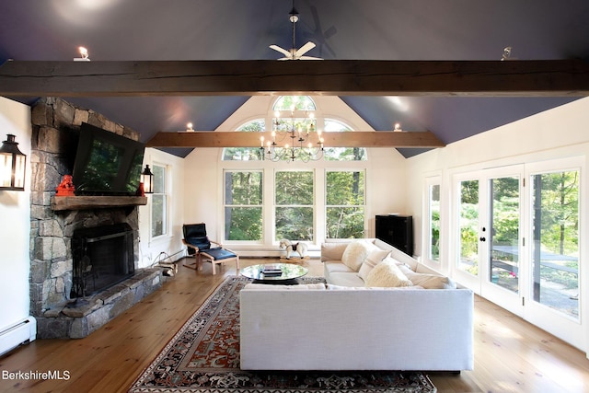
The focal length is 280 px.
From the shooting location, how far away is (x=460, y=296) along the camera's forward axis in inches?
84.3

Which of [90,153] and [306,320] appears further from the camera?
[90,153]

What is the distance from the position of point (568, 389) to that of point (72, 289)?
4.70 m

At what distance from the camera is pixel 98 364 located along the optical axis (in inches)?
93.6

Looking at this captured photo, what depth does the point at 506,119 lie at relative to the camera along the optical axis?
3447 mm

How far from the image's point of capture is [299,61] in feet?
7.69

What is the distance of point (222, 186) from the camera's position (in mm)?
6684

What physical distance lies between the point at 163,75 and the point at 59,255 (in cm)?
228

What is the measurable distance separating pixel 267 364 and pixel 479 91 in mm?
2765

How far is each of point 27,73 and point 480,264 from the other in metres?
5.60

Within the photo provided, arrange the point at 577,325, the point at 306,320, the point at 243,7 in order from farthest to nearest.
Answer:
the point at 243,7 → the point at 577,325 → the point at 306,320

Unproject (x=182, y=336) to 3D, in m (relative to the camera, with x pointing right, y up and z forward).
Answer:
(-1.14, -1.42, 2.85)

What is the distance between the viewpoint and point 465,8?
2531 millimetres

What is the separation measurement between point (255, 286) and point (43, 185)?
7.96ft

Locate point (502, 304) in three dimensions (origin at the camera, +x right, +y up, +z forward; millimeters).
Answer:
(2738, -1414, 3670)

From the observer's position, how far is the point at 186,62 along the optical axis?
2314 millimetres

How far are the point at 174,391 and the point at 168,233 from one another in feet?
14.6

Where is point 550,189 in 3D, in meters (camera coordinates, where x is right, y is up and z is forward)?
(2.81, 0.08, 3.06)

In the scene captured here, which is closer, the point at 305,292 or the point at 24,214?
the point at 305,292

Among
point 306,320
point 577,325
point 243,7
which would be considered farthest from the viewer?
point 243,7

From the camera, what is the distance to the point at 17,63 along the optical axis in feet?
7.47

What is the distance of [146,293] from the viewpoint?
4.02m

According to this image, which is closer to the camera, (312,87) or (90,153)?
(312,87)
